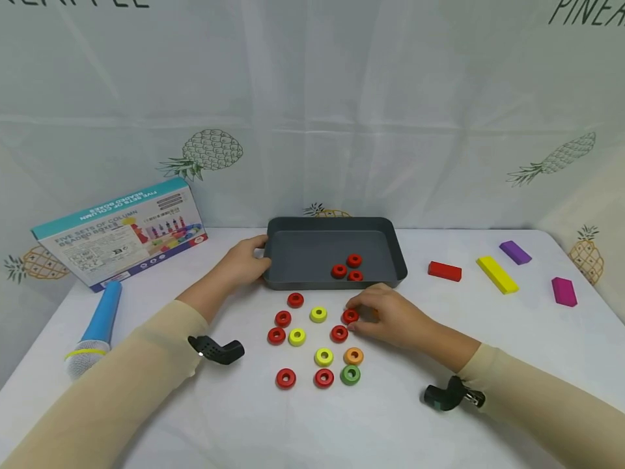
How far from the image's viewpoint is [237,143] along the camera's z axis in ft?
1.57

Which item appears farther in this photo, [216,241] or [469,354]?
[216,241]

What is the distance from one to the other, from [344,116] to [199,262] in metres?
0.44

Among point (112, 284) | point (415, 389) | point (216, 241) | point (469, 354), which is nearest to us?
point (469, 354)

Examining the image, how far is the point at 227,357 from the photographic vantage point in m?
0.40

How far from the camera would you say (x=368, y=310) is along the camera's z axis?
0.50m

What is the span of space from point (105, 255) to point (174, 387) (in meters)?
0.28

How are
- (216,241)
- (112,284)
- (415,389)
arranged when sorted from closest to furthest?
(415,389), (112,284), (216,241)

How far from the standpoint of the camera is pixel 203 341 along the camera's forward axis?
403 millimetres

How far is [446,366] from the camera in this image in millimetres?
396

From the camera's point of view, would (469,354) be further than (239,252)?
No

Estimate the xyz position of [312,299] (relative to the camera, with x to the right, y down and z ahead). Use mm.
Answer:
(1, 134, 545)

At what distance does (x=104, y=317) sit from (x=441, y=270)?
60.6 cm

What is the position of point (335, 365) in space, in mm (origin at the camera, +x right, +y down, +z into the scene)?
(36, 224, 455)

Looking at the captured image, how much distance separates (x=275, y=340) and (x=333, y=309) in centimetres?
11.3

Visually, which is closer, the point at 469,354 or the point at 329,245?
the point at 469,354

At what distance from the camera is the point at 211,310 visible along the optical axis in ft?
1.41

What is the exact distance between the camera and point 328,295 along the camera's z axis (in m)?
0.55

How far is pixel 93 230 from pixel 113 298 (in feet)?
0.45

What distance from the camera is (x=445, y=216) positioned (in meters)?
0.64

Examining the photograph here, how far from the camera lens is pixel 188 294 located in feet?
1.39

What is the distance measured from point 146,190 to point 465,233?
0.66 m

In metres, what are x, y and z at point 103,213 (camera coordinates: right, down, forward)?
(-0.318, -0.036, 0.466)
